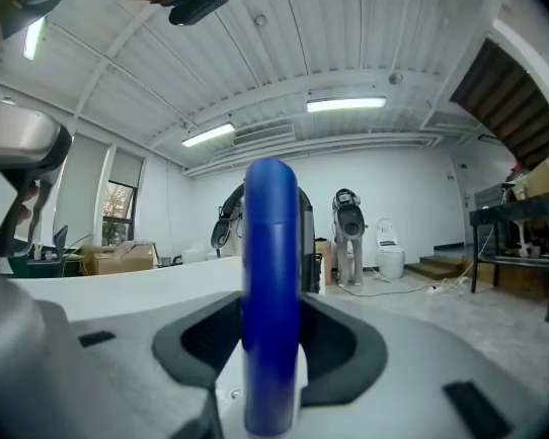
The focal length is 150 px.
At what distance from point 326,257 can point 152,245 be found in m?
2.579

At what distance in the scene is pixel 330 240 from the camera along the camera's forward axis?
2.846m

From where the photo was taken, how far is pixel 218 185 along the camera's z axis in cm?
374.2

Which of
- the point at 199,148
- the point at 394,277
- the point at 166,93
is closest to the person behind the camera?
the point at 166,93

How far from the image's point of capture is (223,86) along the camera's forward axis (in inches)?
67.91

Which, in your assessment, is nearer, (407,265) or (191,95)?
(191,95)

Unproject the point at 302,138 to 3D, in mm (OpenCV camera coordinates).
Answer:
(607, -1768, 3073)

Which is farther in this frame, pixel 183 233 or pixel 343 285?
pixel 183 233

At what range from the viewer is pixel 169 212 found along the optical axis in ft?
10.845

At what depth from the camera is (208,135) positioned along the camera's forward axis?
2.378 meters

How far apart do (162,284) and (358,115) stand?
11.260 ft

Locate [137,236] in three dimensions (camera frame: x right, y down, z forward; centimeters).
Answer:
(-284.4, 34.2, 252.0)

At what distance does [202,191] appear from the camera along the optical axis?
3893 millimetres

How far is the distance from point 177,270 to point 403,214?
3.501 metres

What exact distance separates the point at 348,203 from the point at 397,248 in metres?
1.330

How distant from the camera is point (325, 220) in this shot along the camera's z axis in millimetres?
2915

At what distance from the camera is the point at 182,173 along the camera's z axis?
362.2cm

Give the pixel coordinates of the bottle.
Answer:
(270, 245)
